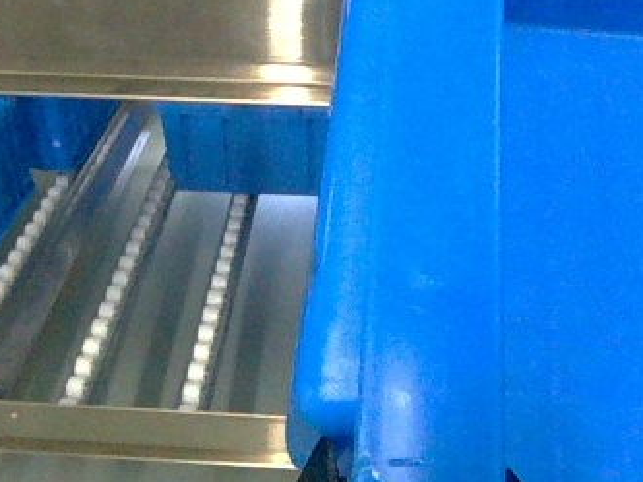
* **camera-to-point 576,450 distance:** 9.3 inches.
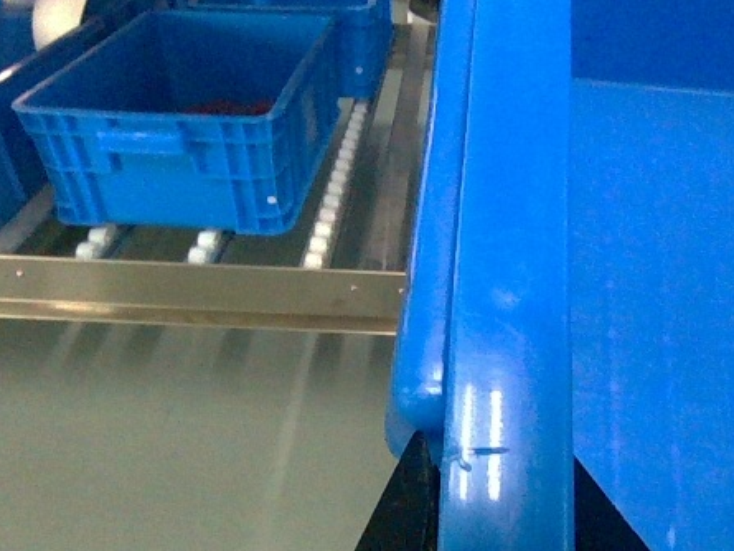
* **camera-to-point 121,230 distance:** 37.2 inches.
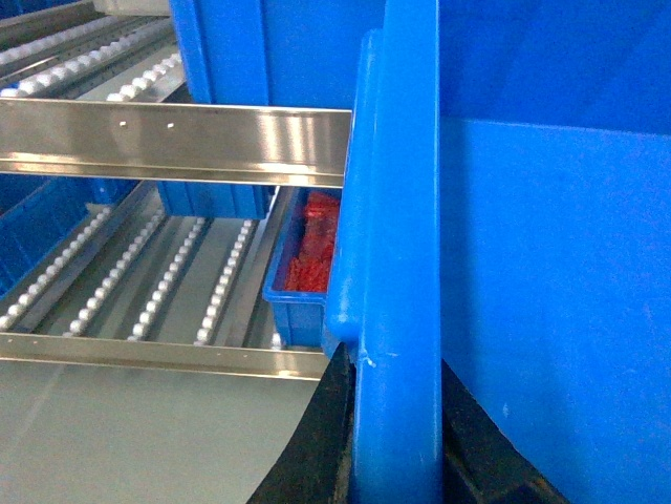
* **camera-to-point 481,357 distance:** 9.4 inches.
